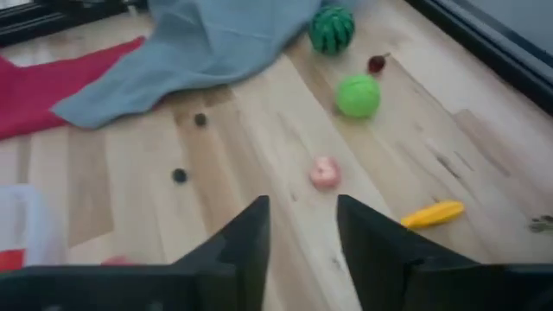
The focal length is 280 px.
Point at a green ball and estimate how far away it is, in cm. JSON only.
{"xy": [359, 95], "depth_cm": 31.0}
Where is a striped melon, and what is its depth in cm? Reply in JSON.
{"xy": [332, 29], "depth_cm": 35.0}
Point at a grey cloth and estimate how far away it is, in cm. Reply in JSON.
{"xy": [207, 43], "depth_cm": 39.9}
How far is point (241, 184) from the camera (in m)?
0.30
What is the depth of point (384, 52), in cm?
39.4
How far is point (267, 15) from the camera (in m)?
0.42
